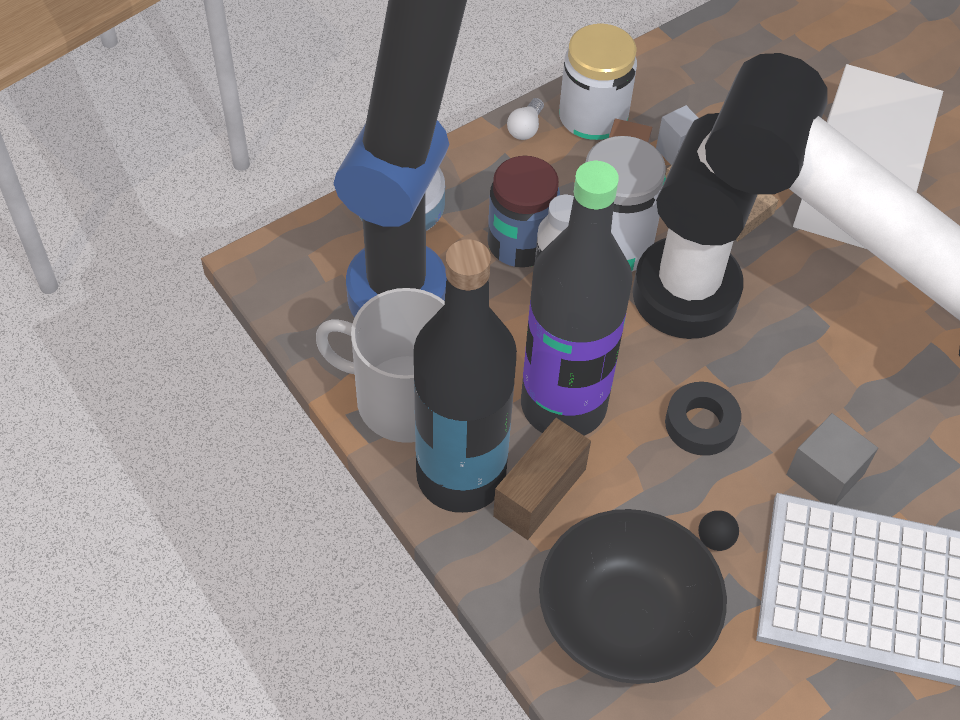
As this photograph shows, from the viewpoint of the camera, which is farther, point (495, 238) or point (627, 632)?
point (495, 238)

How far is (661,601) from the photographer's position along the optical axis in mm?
1139

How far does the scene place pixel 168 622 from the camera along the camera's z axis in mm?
1944

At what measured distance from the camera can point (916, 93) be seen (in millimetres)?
1347

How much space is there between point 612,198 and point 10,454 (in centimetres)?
135.7

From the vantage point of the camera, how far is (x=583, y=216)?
100.7 centimetres

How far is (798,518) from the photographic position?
1.168 m

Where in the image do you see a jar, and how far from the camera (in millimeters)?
(597, 80), 1339 millimeters

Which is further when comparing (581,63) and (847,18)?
(847,18)

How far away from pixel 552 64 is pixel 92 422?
1.028 meters

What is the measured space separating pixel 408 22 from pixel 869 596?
574mm

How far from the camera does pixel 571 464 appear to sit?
3.781 ft

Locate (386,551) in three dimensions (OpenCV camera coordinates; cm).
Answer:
(-13.2, 27.0, 201.0)

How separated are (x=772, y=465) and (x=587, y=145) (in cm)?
38.5

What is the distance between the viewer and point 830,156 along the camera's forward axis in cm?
107.1

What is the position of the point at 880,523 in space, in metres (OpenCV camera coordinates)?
(0.328, 0.134, 1.167)

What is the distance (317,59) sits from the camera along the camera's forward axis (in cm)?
252.5

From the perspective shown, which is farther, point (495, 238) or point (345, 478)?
point (345, 478)
